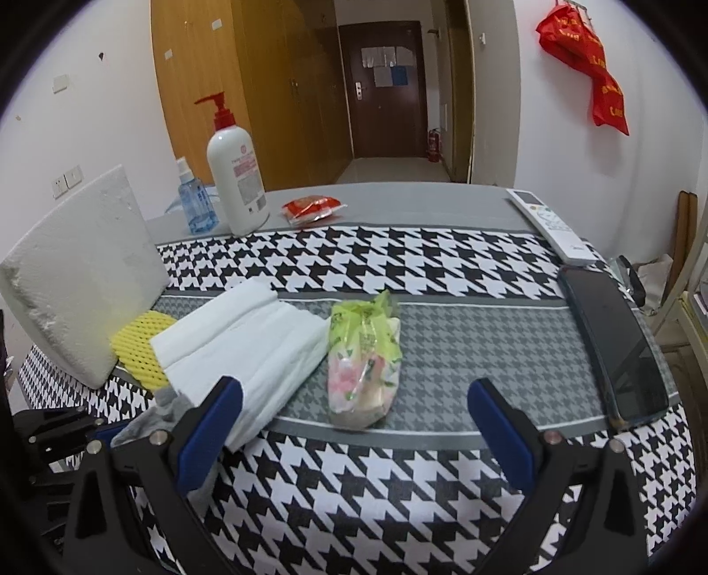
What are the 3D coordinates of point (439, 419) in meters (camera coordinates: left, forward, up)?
(-0.048, 0.140, -0.068)

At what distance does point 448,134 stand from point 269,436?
3144 mm

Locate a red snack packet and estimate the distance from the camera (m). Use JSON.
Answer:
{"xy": [311, 208], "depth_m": 0.315}

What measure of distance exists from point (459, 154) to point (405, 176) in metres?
0.655

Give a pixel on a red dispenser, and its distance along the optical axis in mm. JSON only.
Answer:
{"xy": [237, 177], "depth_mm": 287}

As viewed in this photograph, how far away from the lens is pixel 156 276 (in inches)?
9.99

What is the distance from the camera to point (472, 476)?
0.111 m

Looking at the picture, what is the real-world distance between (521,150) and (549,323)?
1.133 m

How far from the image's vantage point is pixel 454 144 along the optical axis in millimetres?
2181

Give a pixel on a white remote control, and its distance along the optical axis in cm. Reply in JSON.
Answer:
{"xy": [552, 226], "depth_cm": 25.1}

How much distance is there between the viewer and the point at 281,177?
1.531m

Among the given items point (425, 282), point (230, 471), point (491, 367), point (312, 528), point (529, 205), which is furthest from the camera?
point (529, 205)

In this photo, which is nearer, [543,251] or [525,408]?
[525,408]

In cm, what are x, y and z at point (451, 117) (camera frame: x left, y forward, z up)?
(-96.0, 212.7, 182.6)

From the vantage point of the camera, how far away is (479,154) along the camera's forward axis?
147.1cm

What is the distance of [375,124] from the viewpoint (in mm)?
3082

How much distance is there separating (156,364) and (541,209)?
1.505ft

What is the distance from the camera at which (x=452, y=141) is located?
223.5cm

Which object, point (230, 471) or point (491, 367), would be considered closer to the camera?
point (230, 471)

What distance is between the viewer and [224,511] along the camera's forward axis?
10.4 centimetres

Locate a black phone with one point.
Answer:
[615,345]

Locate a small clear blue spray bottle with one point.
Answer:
[194,204]
